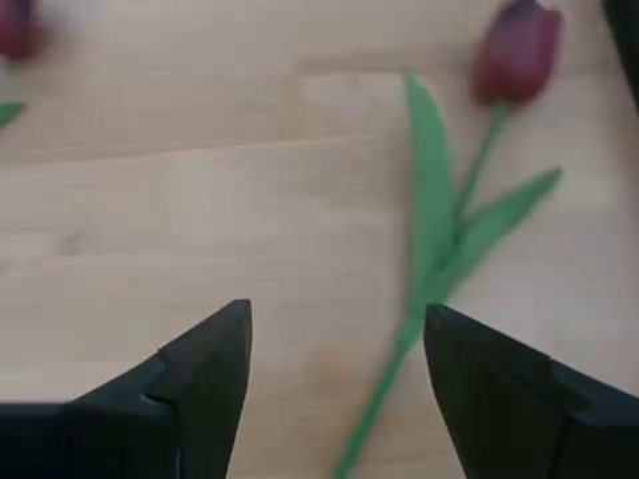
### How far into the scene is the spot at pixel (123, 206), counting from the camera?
About 19.4 centimeters from the camera.

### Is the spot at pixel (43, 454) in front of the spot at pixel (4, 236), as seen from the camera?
yes

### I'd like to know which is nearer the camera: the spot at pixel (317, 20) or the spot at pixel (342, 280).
The spot at pixel (342, 280) is closer to the camera.

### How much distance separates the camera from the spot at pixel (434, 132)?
I'd say 20.2 centimeters.

